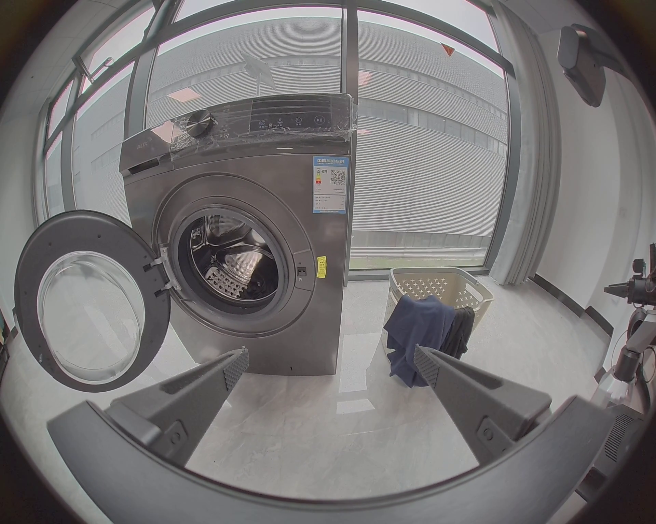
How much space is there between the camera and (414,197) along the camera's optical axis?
3.607 feet

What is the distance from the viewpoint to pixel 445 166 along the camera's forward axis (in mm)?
1015

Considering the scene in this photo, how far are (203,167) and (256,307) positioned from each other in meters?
0.384

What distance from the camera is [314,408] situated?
48.7 cm

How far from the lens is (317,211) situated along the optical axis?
0.341 m

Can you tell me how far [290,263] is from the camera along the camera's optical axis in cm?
39.7

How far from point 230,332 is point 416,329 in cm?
55.2

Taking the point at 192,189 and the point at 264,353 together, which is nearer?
the point at 192,189

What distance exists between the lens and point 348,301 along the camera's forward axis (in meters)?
1.037

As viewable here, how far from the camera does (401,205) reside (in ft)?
3.670

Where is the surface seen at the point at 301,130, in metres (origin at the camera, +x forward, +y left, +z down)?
(0.265, 0.046, -0.230)

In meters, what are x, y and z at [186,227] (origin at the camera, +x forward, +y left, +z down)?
(0.340, 0.330, -0.080)

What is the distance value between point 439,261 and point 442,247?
0.399ft

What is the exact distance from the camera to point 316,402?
507 millimetres

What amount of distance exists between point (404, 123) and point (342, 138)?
0.999 meters

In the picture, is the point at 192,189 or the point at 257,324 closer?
the point at 192,189

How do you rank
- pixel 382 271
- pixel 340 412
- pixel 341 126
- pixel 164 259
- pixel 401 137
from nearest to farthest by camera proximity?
pixel 341 126, pixel 164 259, pixel 340 412, pixel 401 137, pixel 382 271
